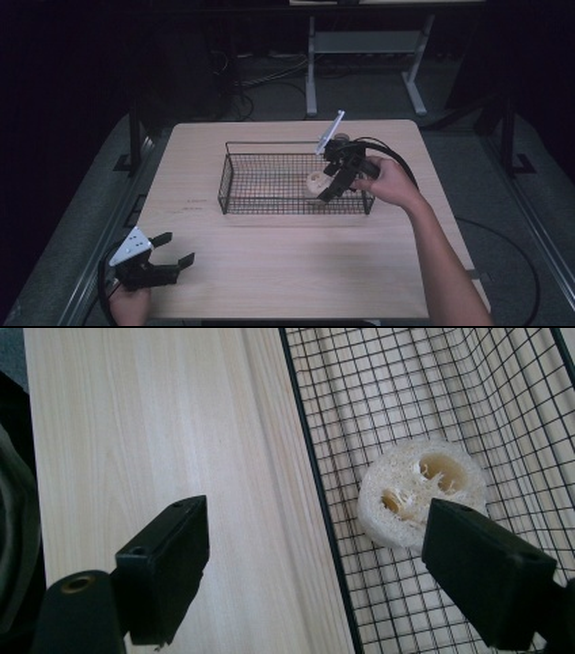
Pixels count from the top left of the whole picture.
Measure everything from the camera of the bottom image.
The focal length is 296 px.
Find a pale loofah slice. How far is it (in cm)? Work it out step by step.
Location: (414, 487)
Edge pixels: (361, 523), (475, 462)
Size in the image = sqrt((475 - 361)^2 + (523 - 462)^2) = 129 px
Physical size ≈ 6.4 cm
Depth = focal length * physical size / size in the image = 296 * 6.4 / 129 = 14.7 cm
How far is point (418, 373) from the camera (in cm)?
24.1
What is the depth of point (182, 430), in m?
0.257
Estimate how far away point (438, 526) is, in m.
0.089
